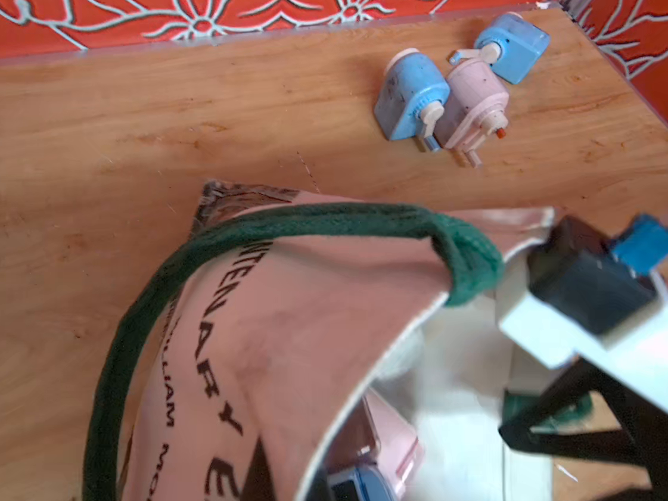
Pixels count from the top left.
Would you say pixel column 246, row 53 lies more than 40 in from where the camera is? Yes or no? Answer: No
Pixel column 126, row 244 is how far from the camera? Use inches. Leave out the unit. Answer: 14.6
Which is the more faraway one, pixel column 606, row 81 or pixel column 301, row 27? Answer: pixel column 606, row 81
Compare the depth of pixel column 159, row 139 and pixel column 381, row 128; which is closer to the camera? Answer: pixel column 159, row 139
